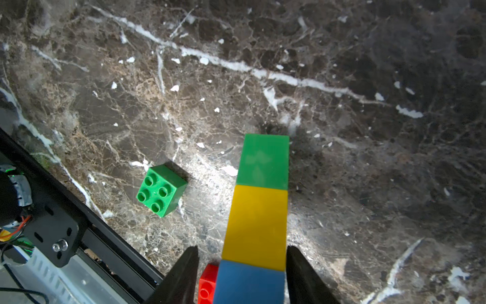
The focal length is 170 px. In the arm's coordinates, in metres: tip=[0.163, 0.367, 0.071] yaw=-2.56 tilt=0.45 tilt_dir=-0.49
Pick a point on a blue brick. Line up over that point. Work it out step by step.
Blue brick: pixel (247, 284)
Going straight down, the gripper lands at: (241, 253)
Gap right in the image ~ 0.007 m
Gap up in the image ~ 0.000 m
Image right, in the arm's axes = (cos(yaw), sin(yaw)) = (cos(-2.56), sin(-2.56)) = (-0.836, -0.549)
Image up, in the arm's axes = (-sin(yaw), cos(yaw)) = (0.549, -0.836)
Move = gap right * image right + gap up * image up = 0.007 * (-0.836, -0.549) + 0.000 * (0.549, -0.836) = (-0.006, -0.004) m
Target = tip + move = (0.163, 0.367) + (-0.006, -0.004) = (0.157, 0.363) m
Length of the move = sqrt((-0.006)**2 + (-0.004)**2) = 0.007 m
Lined up before moving (within 0.02 m)? 0.007 < 0.02, so yes
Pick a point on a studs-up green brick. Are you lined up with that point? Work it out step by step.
Studs-up green brick: pixel (162, 187)
Going straight down, the gripper lands at: (241, 253)
Gap right in the image ~ -0.077 m
Gap up in the image ~ 0.021 m
Image right, in the arm's axes = (cos(yaw), sin(yaw)) = (cos(-2.56), sin(-2.56)) = (-0.836, -0.549)
Image up, in the arm's axes = (-sin(yaw), cos(yaw)) = (0.549, -0.836)
Move = gap right * image right + gap up * image up = -0.077 * (-0.836, -0.549) + 0.021 * (0.549, -0.836) = (0.076, 0.025) m
Target = tip + move = (0.163, 0.367) + (0.076, 0.025) = (0.239, 0.392) m
Length of the move = sqrt(0.076**2 + 0.025**2) = 0.080 m
Lined up (within 0.02 m)? 0.080 >= 0.02, so no
